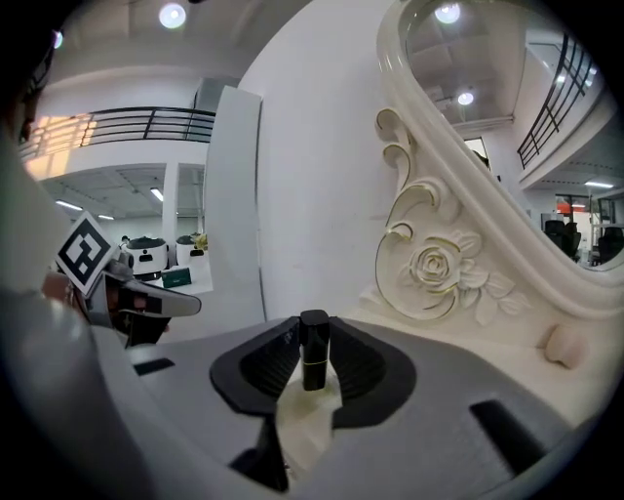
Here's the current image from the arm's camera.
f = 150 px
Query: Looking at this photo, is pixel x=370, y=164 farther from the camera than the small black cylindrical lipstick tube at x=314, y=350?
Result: yes
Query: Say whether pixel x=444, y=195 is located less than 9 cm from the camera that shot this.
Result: no
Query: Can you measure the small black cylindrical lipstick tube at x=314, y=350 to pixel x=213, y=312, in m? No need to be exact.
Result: 0.71 m
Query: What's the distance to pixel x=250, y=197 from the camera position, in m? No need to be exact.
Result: 0.70 m
